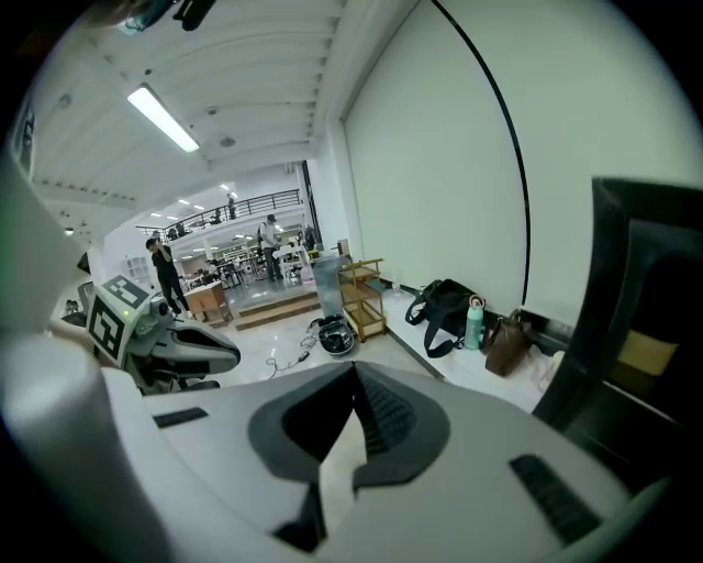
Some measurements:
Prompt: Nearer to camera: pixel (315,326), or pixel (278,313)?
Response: Pixel (315,326)

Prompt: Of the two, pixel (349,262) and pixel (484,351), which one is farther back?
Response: Pixel (349,262)

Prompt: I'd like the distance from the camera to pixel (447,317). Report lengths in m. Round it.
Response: Approximately 0.9 meters

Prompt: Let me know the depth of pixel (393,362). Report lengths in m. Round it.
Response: Approximately 1.3 meters

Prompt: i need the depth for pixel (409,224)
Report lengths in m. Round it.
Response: Approximately 1.3 meters

